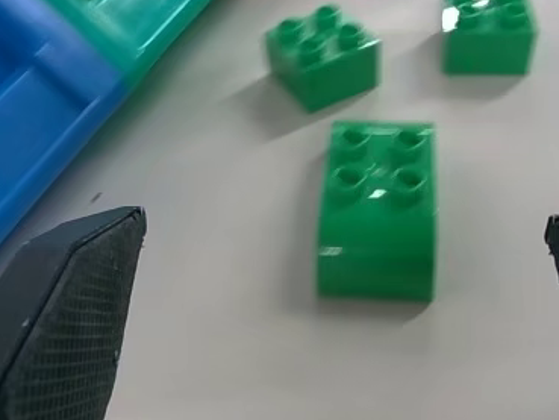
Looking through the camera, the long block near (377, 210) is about 0.154 m away.
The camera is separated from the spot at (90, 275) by 0.078 m.
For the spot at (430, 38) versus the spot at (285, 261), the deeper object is the spot at (430, 38).
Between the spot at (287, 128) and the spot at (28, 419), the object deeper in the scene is the spot at (287, 128).
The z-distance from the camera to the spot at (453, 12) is 0.218 m.
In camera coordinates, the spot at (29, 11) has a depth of 0.171 m.
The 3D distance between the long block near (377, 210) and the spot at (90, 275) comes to 0.091 m.
